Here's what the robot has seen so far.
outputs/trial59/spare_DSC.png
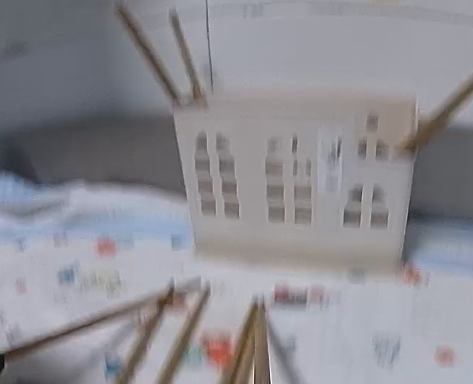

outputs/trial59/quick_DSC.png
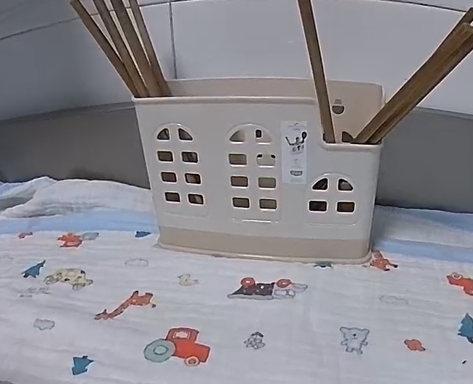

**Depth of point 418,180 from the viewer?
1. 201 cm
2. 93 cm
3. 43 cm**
3

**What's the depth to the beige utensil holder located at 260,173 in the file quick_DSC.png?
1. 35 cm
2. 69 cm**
1

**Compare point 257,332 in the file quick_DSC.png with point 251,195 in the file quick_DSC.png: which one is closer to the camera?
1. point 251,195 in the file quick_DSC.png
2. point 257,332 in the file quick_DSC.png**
2

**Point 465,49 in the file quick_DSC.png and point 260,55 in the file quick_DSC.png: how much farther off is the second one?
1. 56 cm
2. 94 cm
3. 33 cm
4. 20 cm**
4

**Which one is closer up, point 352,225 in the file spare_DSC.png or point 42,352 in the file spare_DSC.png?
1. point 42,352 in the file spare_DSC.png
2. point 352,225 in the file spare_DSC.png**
1

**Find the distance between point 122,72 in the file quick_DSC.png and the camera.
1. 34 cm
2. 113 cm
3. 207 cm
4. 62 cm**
1

